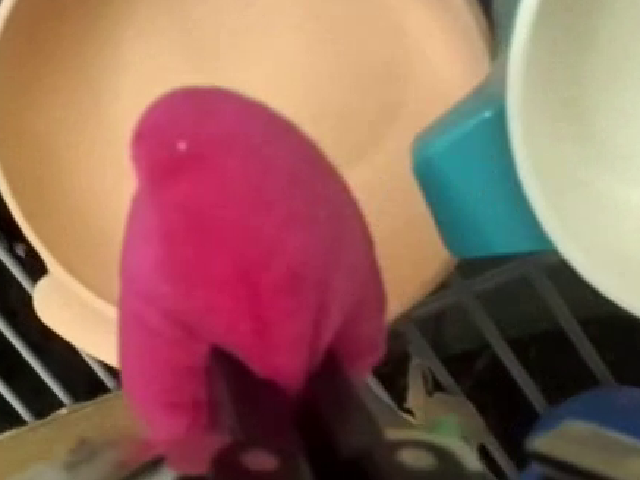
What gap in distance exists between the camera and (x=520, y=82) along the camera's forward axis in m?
0.214

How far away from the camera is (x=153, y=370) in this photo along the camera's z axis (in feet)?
0.523

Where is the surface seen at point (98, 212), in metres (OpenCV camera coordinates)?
(-0.058, -0.007, 0.282)

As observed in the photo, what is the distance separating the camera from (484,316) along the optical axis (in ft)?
1.086

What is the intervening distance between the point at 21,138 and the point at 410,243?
10.0 centimetres

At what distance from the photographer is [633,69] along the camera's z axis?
0.236m

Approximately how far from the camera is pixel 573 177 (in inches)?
9.17

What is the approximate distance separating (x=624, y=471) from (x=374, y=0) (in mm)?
148

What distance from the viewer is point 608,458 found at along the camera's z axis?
0.132 metres

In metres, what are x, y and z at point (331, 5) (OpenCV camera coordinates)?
(0.002, -0.053, 0.254)

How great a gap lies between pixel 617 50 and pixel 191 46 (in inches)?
3.74

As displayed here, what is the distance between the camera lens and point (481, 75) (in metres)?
0.245

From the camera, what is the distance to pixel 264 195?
6.33 inches

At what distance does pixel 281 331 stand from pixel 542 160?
88 mm

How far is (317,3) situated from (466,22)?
0.039m

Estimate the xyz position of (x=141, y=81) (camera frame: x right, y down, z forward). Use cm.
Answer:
(-4.5, -4.0, 26.9)

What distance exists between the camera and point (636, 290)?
234 millimetres
